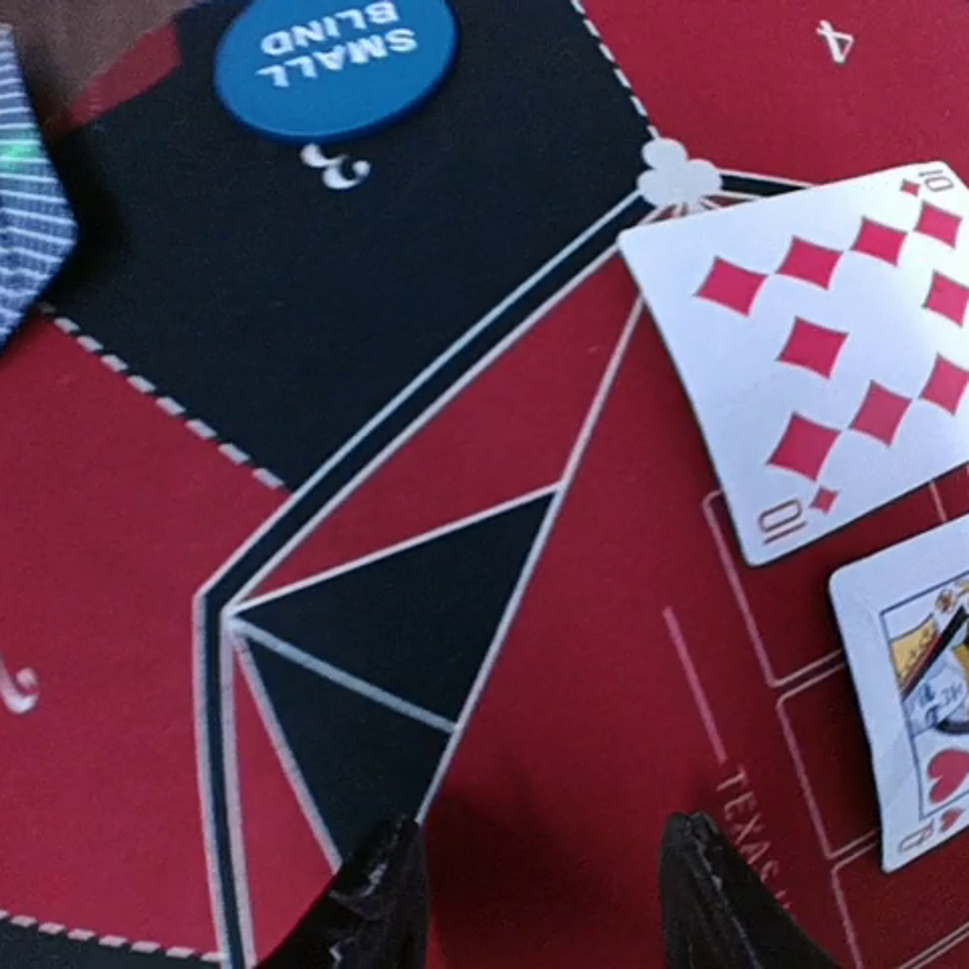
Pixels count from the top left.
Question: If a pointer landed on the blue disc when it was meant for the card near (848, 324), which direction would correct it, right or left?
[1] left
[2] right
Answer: [2]

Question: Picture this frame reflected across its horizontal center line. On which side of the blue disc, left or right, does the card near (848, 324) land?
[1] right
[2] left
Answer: [1]

